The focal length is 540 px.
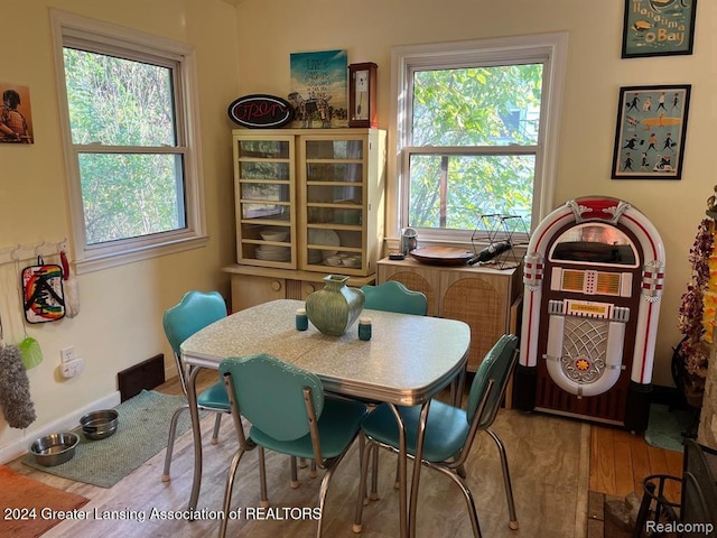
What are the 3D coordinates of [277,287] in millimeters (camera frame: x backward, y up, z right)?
(-3764, -129, -566)

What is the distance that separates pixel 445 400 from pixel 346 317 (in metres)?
1.31

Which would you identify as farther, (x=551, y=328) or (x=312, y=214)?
(x=312, y=214)

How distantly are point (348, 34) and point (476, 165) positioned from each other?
121 centimetres

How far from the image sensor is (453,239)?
3615 millimetres

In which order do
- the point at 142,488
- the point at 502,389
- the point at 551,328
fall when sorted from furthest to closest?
the point at 551,328 > the point at 142,488 > the point at 502,389

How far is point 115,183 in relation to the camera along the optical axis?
310 cm

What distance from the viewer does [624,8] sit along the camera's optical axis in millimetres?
2924

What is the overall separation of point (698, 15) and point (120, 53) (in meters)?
3.11

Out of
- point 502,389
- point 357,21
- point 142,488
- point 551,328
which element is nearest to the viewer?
point 502,389

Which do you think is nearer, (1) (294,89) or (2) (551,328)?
(2) (551,328)

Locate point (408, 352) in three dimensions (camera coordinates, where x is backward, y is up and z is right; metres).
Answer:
(-2.03, -0.31, 0.19)

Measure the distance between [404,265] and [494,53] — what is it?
1405 mm

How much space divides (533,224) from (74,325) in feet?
8.92

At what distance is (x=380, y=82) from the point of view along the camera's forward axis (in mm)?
3557

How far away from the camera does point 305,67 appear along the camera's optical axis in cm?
370

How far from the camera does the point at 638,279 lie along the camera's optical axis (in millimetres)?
2635

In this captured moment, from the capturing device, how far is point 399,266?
3293 mm

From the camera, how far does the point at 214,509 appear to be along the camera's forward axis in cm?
223

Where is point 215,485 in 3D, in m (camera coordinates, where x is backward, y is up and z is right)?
(-2.38, -0.96, -0.63)

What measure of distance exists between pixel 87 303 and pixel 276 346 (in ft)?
4.64

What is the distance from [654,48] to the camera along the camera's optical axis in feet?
9.51

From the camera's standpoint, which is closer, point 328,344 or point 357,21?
point 328,344
